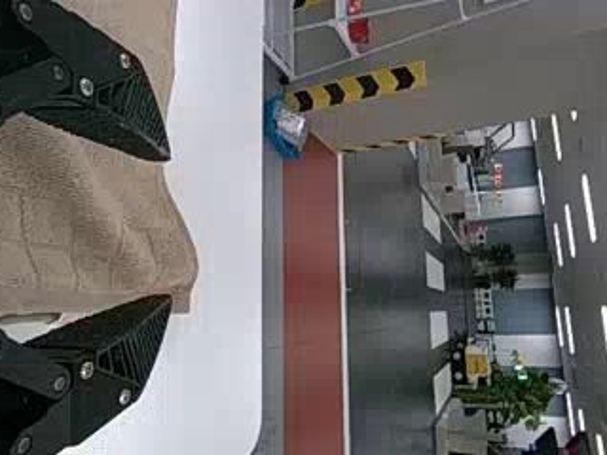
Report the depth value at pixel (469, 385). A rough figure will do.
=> About 25 ft.
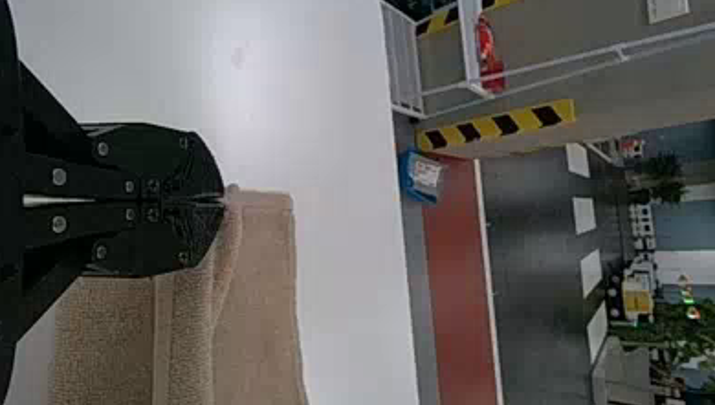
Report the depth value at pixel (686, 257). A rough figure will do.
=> About 37 ft.
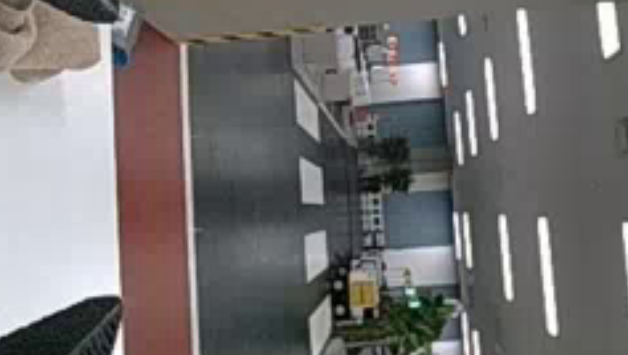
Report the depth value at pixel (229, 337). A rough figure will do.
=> About 12 ft.
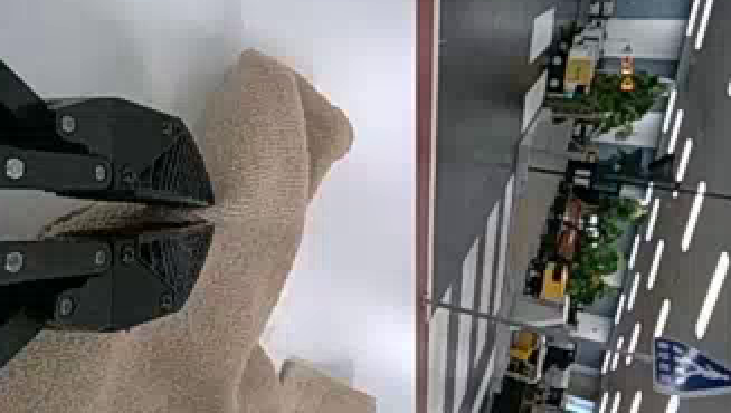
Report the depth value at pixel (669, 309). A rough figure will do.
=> About 27 ft.
